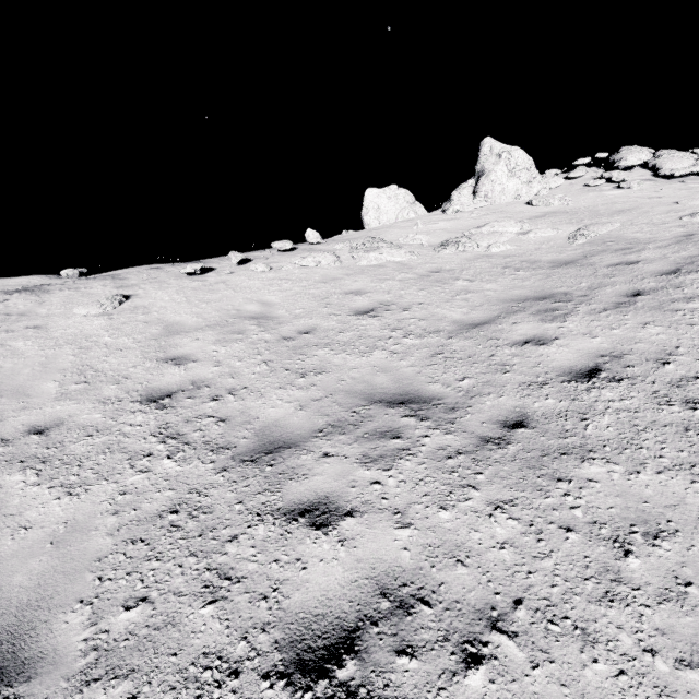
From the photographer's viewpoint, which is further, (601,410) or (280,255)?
(280,255)

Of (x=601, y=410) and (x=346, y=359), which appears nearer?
(x=601, y=410)

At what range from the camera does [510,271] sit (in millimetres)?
8602

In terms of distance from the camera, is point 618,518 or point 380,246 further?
point 380,246

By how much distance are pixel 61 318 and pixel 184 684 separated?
27.8 ft

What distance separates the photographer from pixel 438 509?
292cm

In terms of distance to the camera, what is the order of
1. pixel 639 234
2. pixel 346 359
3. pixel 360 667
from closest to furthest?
pixel 360 667 < pixel 346 359 < pixel 639 234

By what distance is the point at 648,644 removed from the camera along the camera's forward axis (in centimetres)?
192

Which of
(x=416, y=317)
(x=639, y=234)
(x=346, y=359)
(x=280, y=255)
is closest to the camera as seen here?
(x=346, y=359)

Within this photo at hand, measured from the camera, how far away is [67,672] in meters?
2.19

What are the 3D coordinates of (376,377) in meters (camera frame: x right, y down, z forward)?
(0.41, 0.42, 5.30)

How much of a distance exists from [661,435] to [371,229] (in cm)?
1373

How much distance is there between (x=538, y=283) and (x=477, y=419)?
198 inches

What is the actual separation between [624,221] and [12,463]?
14.0m

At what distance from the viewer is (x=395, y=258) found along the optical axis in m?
10.2

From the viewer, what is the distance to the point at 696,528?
2.46m

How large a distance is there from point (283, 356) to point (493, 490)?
3996 millimetres

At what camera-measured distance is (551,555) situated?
2.44 metres

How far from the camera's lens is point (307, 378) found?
5.41 meters

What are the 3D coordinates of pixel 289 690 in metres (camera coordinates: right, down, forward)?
(-0.34, 1.92, 1.97)

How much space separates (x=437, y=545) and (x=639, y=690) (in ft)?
3.96

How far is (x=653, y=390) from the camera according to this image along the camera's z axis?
12.6 feet

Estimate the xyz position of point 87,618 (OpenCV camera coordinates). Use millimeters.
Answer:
(-1861, 1915, 2486)
